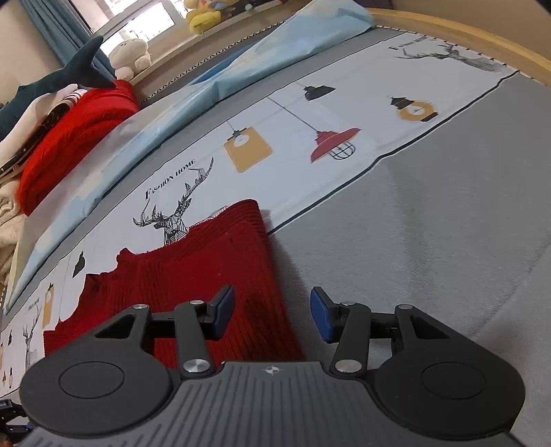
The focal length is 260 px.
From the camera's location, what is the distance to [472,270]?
0.527ft

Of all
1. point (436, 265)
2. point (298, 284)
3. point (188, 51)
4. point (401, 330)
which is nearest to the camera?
point (401, 330)

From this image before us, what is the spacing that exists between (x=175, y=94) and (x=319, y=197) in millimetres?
641

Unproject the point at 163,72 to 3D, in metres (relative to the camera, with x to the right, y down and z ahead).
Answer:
(-0.508, -0.734, 0.953)

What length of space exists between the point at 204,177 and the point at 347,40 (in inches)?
20.84

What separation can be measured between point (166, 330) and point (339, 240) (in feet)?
0.590

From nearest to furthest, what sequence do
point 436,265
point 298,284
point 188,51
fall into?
point 436,265, point 298,284, point 188,51

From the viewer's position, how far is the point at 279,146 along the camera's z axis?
354 millimetres

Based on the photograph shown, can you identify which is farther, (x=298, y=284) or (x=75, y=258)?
(x=75, y=258)

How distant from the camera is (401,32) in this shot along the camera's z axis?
1.476ft

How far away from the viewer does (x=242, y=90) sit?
55.1 cm

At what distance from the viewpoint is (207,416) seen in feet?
0.133

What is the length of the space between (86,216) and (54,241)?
0.185 meters

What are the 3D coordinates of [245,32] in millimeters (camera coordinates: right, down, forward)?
(-131, -934, 945)

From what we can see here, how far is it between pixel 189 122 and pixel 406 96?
0.483 m

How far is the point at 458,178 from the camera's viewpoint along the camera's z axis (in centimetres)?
20.8

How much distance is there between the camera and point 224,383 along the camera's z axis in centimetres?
5.1

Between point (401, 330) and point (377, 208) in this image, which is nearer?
point (401, 330)

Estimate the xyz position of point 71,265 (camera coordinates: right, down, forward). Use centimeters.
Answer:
(-47.8, 8.2, 46.9)

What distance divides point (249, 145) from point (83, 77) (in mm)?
805

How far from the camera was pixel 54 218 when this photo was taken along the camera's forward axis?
25.70 inches

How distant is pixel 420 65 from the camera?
0.341m

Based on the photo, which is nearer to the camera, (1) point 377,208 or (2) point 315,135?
(1) point 377,208
